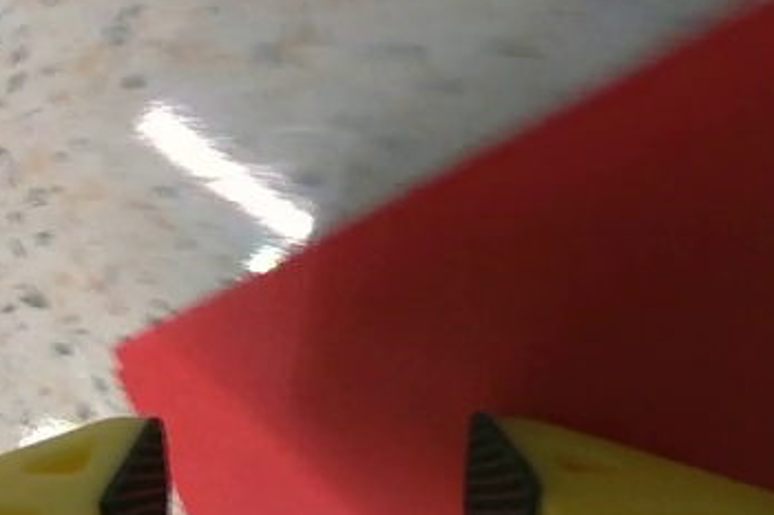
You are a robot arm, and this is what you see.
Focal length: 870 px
Question: How much left-right adjustment before the fingers are lined up with the red paper sheet at pixel (x=733, y=268) (millimetres)?
Answer: Right by 41 millimetres

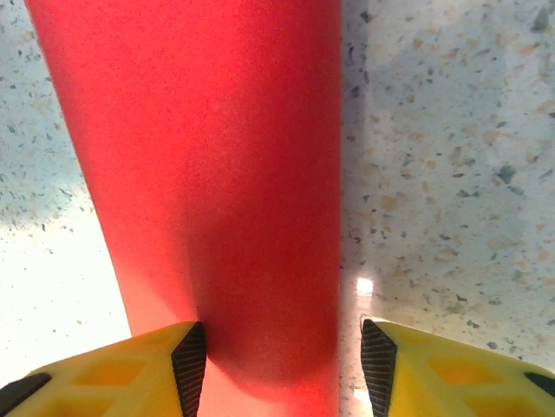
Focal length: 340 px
Question: How much left-right adjustment before the fingers are lined up with the red paper sheet at pixel (x=201, y=104) (millimetres)?
Answer: Left by 20 millimetres

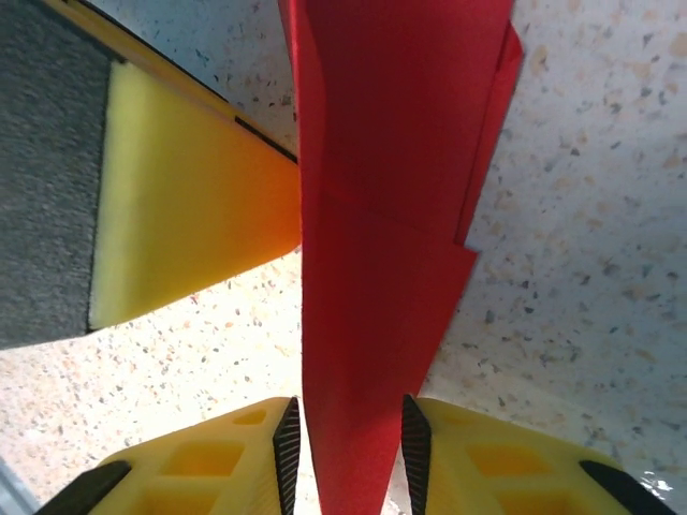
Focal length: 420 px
Question: How much left-right adjustment before the fingers are lined up with the red paper sheet at pixel (x=404, y=81) (millimetres)?
Answer: Right by 12 millimetres

